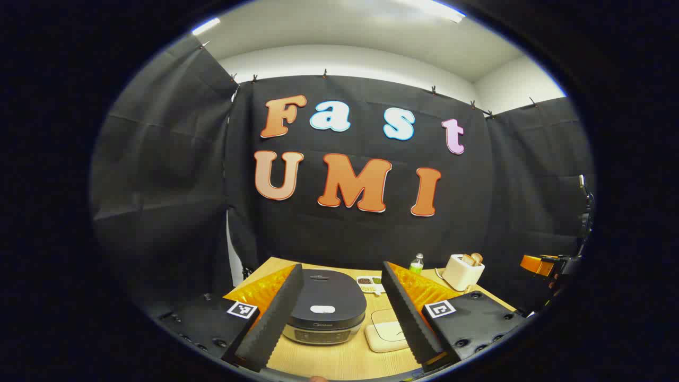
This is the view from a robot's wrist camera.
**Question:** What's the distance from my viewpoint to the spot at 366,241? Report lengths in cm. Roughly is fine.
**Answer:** 88 cm

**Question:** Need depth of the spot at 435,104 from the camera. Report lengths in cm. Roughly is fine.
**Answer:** 88 cm

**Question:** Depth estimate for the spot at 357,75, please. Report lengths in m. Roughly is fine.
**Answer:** 0.92 m

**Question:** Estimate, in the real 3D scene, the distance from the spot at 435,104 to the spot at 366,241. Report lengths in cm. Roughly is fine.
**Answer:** 112 cm

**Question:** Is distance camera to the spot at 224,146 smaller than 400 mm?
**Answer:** No

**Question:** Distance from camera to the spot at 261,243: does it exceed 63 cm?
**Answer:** Yes

